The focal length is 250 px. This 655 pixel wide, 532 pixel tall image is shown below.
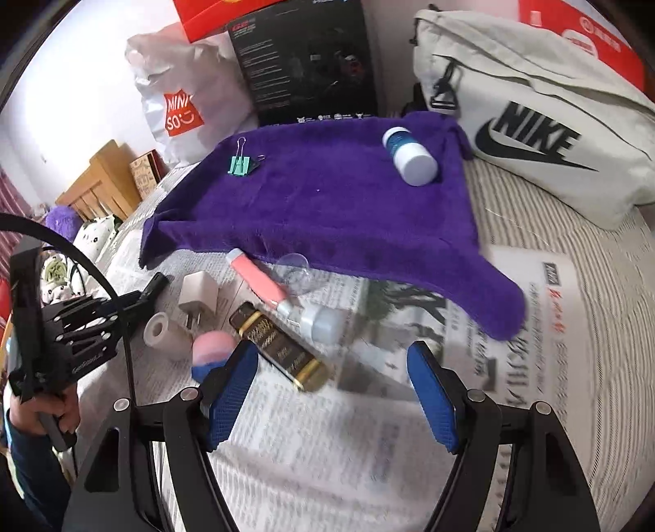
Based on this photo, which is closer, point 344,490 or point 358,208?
point 344,490

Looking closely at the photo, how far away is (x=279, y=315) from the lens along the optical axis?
17.6cm

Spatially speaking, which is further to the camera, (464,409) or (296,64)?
(296,64)

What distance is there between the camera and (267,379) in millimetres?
149

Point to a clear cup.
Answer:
(295, 270)

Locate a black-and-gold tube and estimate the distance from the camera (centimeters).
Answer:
(283,348), 15.1 centimeters

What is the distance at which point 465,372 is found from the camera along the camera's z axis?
127 millimetres

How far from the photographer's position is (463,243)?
0.13m

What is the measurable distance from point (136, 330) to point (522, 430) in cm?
29.4

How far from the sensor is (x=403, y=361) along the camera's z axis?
14.1cm

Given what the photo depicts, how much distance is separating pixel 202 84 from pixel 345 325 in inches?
15.76

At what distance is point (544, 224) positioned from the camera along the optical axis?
175 mm

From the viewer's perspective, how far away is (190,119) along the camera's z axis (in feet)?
0.99

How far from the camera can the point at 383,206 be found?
21.3cm

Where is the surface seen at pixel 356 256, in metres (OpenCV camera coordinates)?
(0.016, -0.014, 0.165)

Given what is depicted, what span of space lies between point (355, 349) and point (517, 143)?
0.26 metres

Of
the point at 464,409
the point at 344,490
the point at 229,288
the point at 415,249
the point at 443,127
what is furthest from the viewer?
the point at 443,127

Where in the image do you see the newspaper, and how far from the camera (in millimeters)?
(512, 389), 111 millimeters

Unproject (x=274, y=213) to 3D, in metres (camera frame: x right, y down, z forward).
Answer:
(-0.056, -0.063, 0.237)

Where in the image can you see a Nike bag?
(532, 119)
